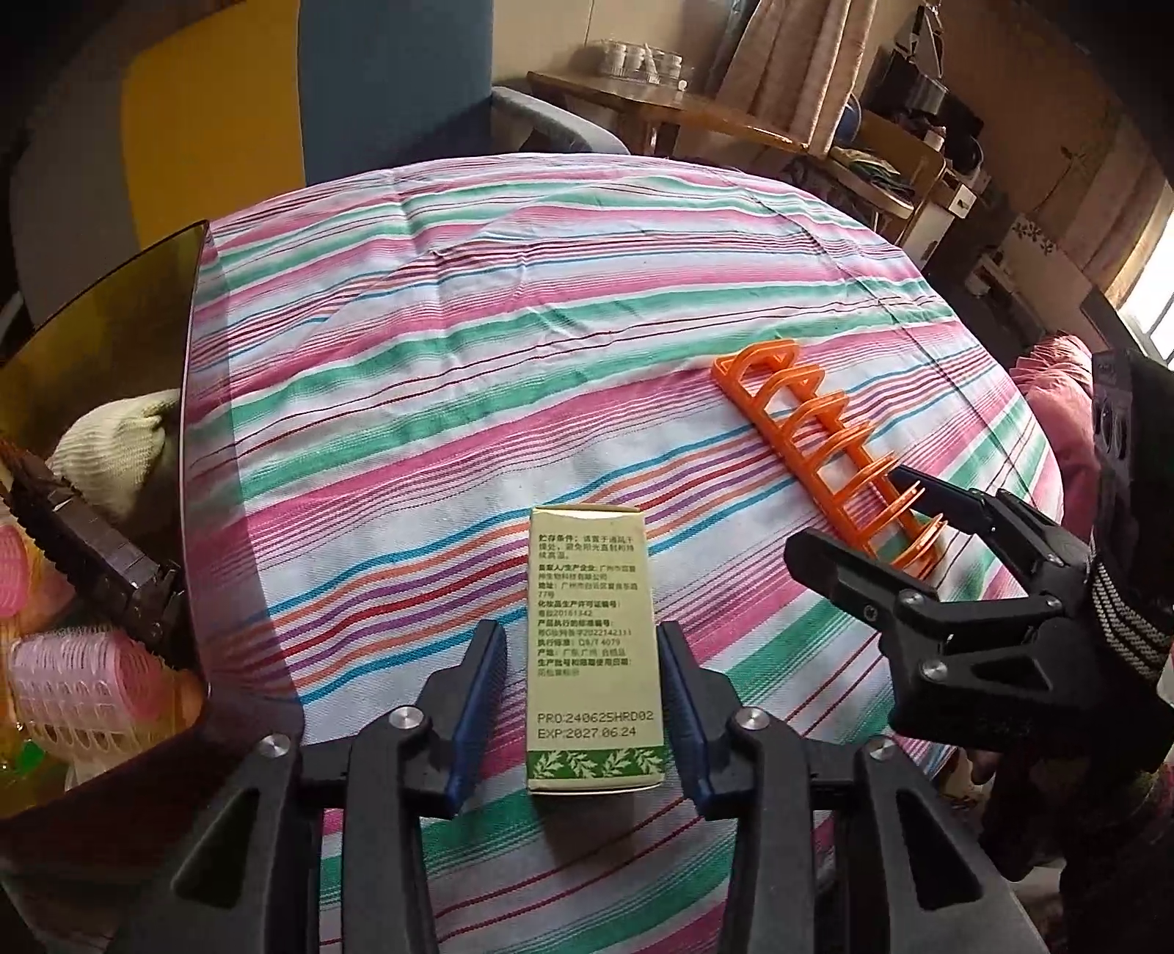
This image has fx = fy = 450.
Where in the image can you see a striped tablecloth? x=514, y=330
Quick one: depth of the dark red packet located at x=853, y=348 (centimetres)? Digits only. Not in this picture.
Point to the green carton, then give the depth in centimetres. x=593, y=646, 9.9 centimeters
